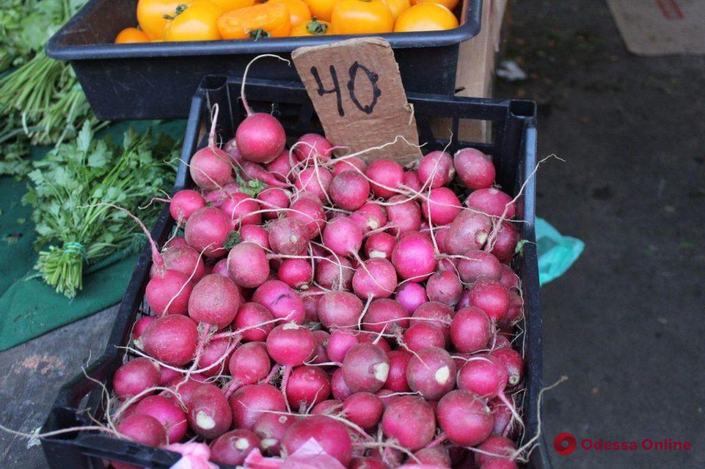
How far into the scene is the green plastic bag located at (555, 252), counting from the camera? Reply in plain English.
Depth: 112.7 cm.

Find the distance between the cardboard price sign located at (360, 96) and the camera. Reply in plain English.
I'd estimate 80.9 cm.

how wide would u say the fresh greens pile located at (85, 195) is
Reply in plain English.
It measures about 15.1 cm.

I need the actual distance from the green plastic bag located at (555, 252) to the fresh greens pile located at (85, 195), not the on-screen one. Reply in plain English.
Best guess: 62.2 cm.

From this vantage point, how far off is the red radish located at (321, 436)? Reply in plain English.
It's roughly 61.8 cm from the lens.

The length of the cardboard price sign located at (360, 96) is what? Reply in plain English.
14.6 cm.

